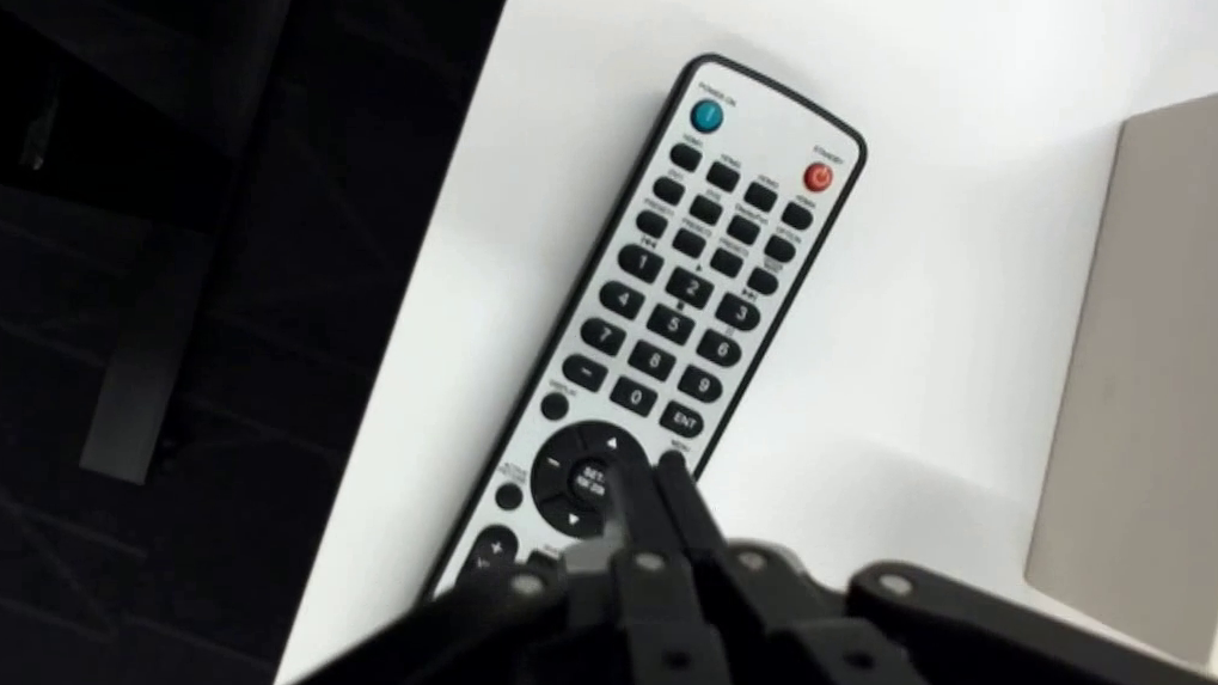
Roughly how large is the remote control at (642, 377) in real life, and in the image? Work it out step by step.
True span ≈ 13.0 cm
Endpoints: (554, 554), (787, 88)
Apparent span = sqrt((787 - 554)^2 + (554 - 88)^2) = 521 px
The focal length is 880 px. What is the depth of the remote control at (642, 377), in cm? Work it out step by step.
Depth = focal length * true span / apparent span = 880 * 13.0 / 521 = 22.0 cm
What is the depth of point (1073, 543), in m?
0.24
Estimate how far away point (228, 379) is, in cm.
90.5
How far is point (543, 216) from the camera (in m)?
0.23
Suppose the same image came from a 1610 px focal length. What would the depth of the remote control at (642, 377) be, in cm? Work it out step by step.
Depth = focal length * true span / apparent span = 1610 * 13.0 / 521 = 40.2 cm
